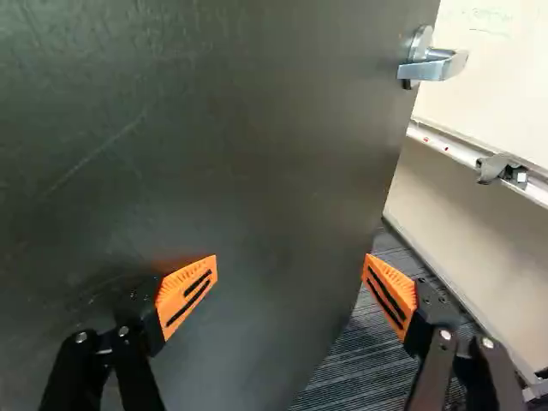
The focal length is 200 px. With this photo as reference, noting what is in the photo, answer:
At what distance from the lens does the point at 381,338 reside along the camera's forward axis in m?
0.874

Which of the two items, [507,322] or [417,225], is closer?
[507,322]

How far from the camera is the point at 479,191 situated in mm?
832

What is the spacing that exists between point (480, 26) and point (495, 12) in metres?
0.050

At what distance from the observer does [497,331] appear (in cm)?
80.6

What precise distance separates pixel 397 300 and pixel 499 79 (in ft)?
2.921

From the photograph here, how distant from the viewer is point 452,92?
2.456 ft

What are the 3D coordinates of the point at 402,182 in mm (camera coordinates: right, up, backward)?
(772, 197, -1277)

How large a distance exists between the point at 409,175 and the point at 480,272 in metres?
0.609

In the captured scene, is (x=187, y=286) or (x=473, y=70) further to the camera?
(x=473, y=70)

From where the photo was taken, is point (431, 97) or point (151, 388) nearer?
point (151, 388)

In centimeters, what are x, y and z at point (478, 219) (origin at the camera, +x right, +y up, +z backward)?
(84.5, -2.5, -85.0)

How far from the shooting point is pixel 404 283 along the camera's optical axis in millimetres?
136

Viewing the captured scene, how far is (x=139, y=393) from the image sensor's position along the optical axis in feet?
0.254

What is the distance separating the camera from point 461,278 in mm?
951

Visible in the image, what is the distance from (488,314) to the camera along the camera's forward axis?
0.844m

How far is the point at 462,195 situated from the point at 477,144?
301mm
